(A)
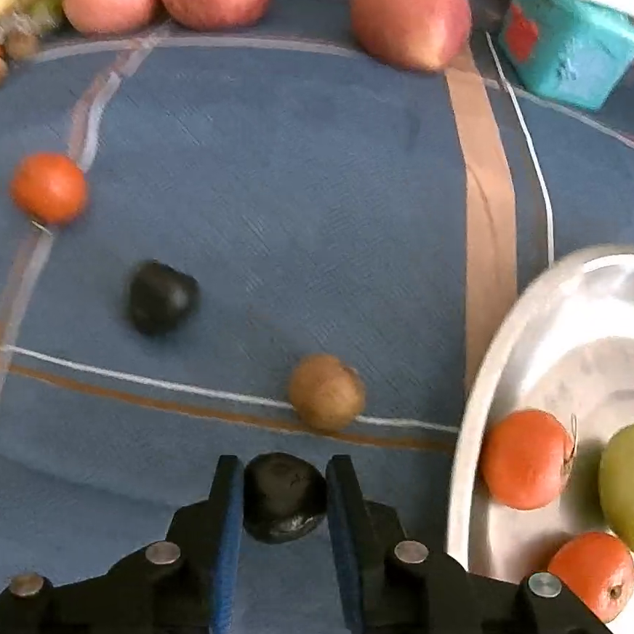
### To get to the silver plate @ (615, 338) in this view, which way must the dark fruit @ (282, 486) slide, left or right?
Right

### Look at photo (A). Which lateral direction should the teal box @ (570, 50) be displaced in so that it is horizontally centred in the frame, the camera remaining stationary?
Left

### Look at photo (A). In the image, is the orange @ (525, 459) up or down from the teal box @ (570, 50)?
Down

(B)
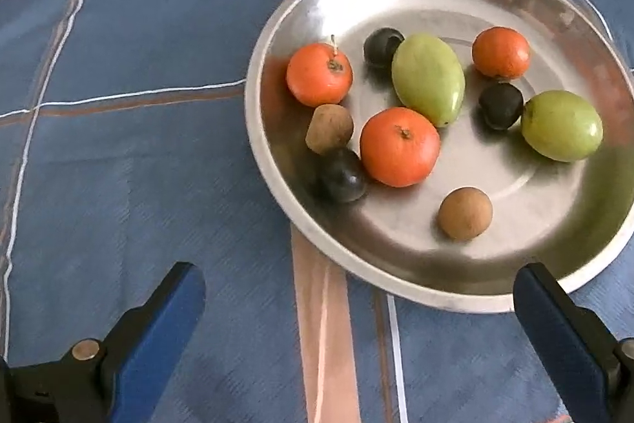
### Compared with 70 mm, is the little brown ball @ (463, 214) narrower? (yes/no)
Yes

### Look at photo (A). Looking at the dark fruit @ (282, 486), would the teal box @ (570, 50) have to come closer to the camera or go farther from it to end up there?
Closer

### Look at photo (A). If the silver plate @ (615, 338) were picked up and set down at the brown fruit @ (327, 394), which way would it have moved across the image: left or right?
Left

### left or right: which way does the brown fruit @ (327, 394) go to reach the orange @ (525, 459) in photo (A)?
Right

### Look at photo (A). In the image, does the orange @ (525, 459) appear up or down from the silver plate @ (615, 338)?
Down

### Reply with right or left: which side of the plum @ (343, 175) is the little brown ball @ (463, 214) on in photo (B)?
Right

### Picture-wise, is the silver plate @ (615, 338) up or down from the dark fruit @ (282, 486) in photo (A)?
Up

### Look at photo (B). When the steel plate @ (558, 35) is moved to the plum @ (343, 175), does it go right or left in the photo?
Left

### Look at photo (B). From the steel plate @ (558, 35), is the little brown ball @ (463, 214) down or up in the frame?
Down

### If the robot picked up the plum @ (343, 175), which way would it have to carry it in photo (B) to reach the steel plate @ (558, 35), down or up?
Up

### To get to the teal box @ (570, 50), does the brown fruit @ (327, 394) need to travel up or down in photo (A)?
Up

